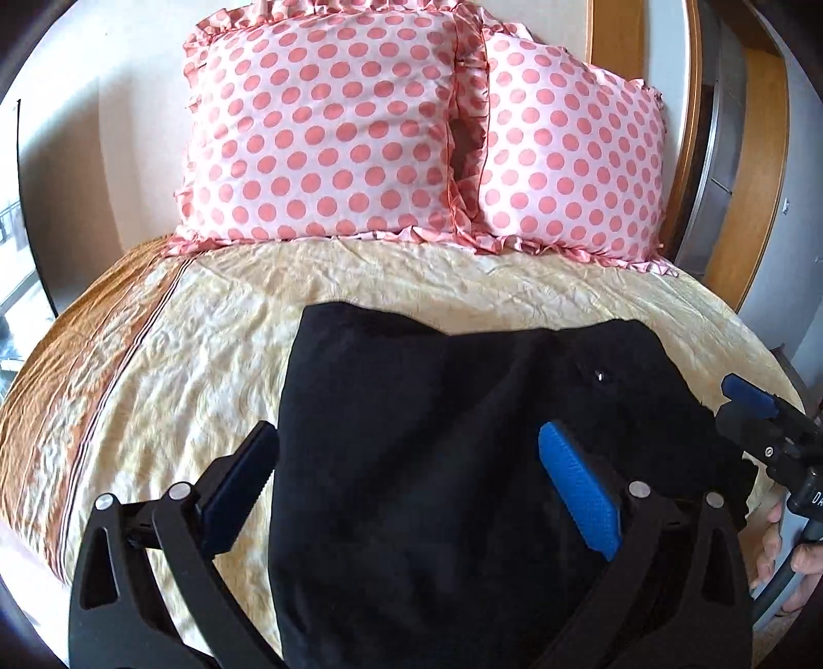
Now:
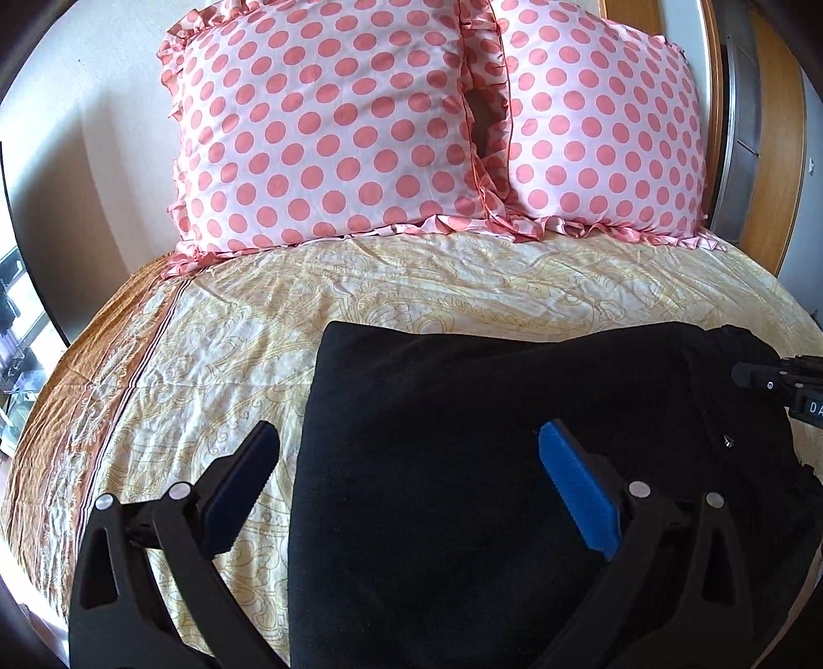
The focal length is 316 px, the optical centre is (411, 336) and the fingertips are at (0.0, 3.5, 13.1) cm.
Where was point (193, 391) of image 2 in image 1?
[199, 347]
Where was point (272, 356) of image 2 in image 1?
[271, 323]
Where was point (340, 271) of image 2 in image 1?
[327, 265]
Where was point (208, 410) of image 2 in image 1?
[214, 361]
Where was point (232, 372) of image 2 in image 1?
[235, 333]
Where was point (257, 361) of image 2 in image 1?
[258, 325]
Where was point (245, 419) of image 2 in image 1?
[247, 368]
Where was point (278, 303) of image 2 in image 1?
[275, 284]
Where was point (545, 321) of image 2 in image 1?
[492, 315]
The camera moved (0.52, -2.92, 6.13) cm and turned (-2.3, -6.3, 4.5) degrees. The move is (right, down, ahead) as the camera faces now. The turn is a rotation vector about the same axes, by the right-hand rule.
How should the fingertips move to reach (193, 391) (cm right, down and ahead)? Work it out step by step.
Same point in image 1: (199, 347)
Lens distortion: too large to triangulate
Depth ≈ 20.1 cm
Right of the camera ≈ -17.0 cm
Down from the camera ≈ 4.3 cm
From the fingertips = (right, down, depth) - fingertips = (-17.0, 4.3, 20.1) - (0.0, 3.5, 13.1) = (-17.0, 0.8, 7.0) cm
If I closed now, would that point be between the fingertips? no
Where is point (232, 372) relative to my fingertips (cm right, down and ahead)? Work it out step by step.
Same point in image 1: (235, 333)
Lens distortion: large, but it has little effect on this depth
With the camera's turn undone = (235, 333) rotated by (2.3, 6.3, -4.5) degrees = (278, 333)
Shift in x = 278 - 232 = 46 px
Pixels from centre = 278 - 411 = -133 px
Depth = (focal length * move right - pixels from centre * move ahead) / shift = (316 * 0.52 - (-133) * 6.13) / 46 = (164.32 - (-815.29)) / 46 = 979.61 / 46 = 21.3 cm
Right of the camera ≈ -13.7 cm
Down from the camera ≈ 2.8 cm
From the fingertips = (right, down, depth) - fingertips = (-13.7, 2.8, 21.3) - (0.0, 3.5, 13.1) = (-13.7, -0.7, 8.2) cm
If I closed now, would that point be between the fingertips? no
